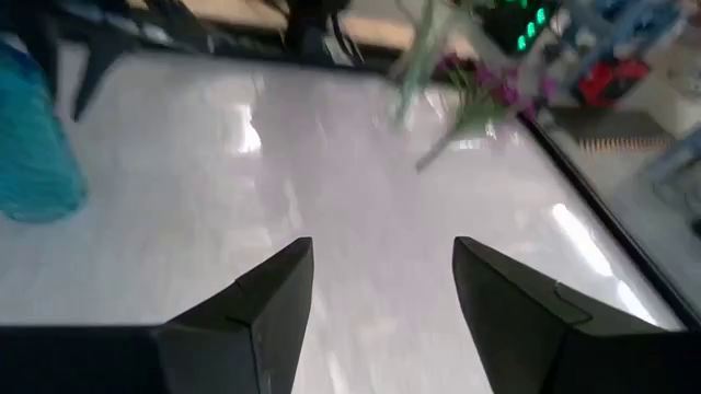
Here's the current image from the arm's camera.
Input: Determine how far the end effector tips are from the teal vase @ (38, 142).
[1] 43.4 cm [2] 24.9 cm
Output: 2
